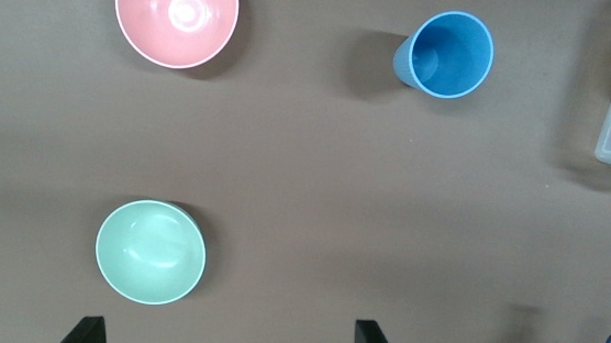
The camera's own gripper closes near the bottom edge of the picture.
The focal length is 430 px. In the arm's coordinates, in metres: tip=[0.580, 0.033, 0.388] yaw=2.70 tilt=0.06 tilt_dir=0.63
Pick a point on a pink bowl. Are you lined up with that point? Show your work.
Pink bowl: at (177, 2)
Spot straight below the gripper: (259, 169)
Gap right in the picture: about -0.096 m
Gap up in the picture: about 0.205 m
Picture right, in the arm's axes = (cos(yaw), sin(yaw)) = (cos(2.70), sin(2.70)) = (-0.904, 0.427)
Picture up, in the arm's axes = (-sin(yaw), cos(yaw)) = (-0.427, -0.904)
Move = gap right * picture right + gap up * picture up = -0.096 * (-0.904, 0.427) + 0.205 * (-0.427, -0.904) = (-0.001, -0.226) m
Goal = tip + move = (0.580, 0.033) + (-0.001, -0.226) = (0.579, -0.193) m
Length of the move = sqrt((-0.001)^2 + (-0.226)^2) = 0.226 m
Lined up (within 0.02 m)? 0.226 >= 0.02, so no
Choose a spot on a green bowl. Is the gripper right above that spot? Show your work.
Green bowl: at (151, 249)
Spot straight below the gripper: (259, 169)
Gap right in the picture: about -0.147 m
Gap up in the picture: about -0.107 m
Picture right, in the arm's axes = (cos(yaw), sin(yaw)) = (cos(2.70), sin(2.70)) = (-0.904, 0.427)
Picture up, in the arm's axes = (-sin(yaw), cos(yaw)) = (-0.427, -0.904)
Move = gap right * picture right + gap up * picture up = -0.147 * (-0.904, 0.427) + (-0.107) * (-0.427, -0.904) = (0.179, 0.034) m
Goal = tip + move = (0.580, 0.033) + (0.179, 0.034) = (0.759, 0.067) m
Length of the move = sqrt(0.179^2 + 0.034^2) = 0.182 m
Lined up (within 0.02 m)? 0.182 >= 0.02, so no
